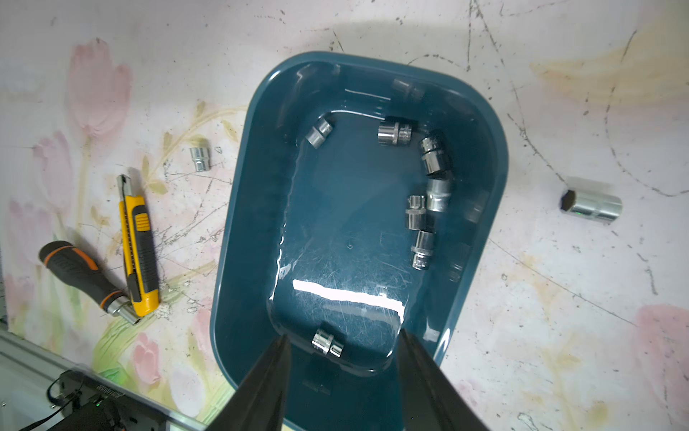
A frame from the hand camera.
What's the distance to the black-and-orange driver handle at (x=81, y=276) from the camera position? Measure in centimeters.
30.2
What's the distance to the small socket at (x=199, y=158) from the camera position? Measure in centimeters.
24.9
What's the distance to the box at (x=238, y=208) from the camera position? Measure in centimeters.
18.0
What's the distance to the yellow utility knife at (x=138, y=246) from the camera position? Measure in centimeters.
28.0
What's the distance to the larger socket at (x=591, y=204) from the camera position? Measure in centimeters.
15.8
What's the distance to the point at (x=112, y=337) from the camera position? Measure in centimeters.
33.6
